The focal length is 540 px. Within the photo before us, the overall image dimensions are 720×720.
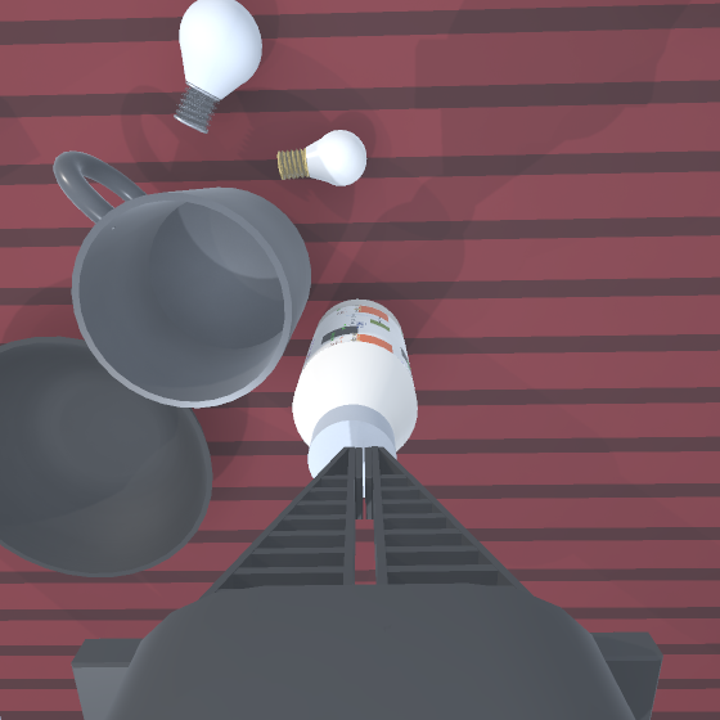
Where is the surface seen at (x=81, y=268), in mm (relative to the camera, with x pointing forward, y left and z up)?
(217, 112, 37)

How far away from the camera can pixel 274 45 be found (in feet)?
0.853

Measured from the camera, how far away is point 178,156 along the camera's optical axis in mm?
277

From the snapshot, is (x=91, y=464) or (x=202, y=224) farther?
(x=91, y=464)

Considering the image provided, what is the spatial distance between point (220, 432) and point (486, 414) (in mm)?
161

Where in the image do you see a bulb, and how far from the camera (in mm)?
(327, 160), 254 mm

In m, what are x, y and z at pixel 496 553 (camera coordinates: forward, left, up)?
(0.354, -0.090, -0.127)

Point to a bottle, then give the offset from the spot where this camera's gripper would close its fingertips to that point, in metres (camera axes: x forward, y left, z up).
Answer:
[355, 385], offset (0.025, 0.003, 0.025)

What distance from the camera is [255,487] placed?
34.0cm

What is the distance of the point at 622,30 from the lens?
25.6 centimetres

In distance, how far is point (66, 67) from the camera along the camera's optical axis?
0.867 feet

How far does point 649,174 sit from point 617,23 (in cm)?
7.2

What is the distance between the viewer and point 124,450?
1.078ft

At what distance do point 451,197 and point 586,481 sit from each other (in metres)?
0.193

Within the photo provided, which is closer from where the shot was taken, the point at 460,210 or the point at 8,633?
the point at 460,210

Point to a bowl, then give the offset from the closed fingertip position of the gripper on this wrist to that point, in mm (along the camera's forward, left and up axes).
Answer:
(93, 464), offset (158, 165, -30)

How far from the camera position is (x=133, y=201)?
20.8cm

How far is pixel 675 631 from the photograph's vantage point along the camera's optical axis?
0.373 m

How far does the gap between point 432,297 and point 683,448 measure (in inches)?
7.11

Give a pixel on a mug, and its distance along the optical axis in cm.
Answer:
(184, 284), 29.5 cm
